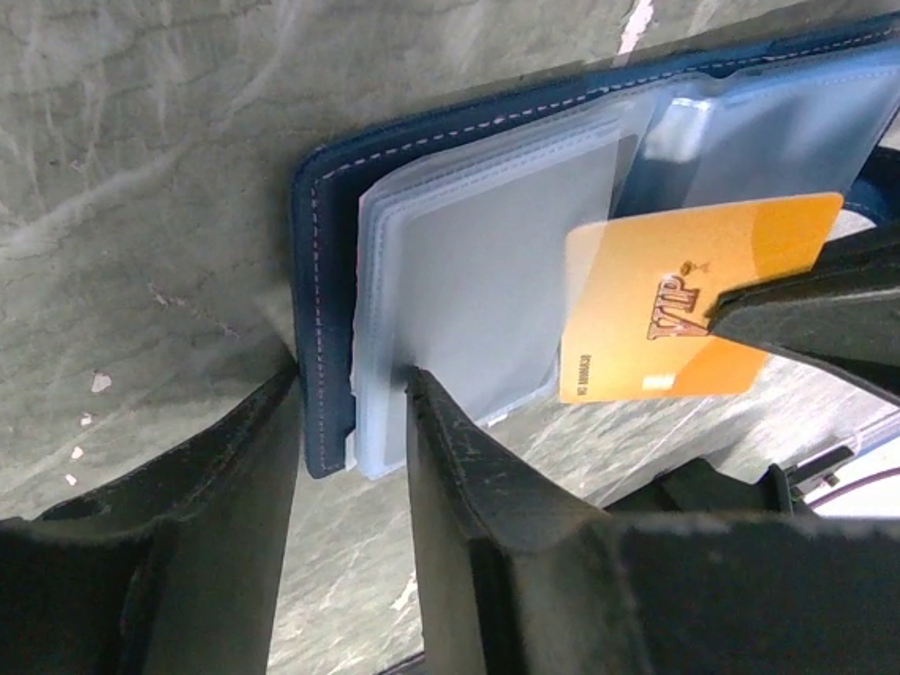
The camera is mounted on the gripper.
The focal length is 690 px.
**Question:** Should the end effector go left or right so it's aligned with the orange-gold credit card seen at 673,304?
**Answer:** Pretty sure it's right.

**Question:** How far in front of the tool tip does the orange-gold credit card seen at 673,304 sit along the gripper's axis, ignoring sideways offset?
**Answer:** Estimated 22 mm.

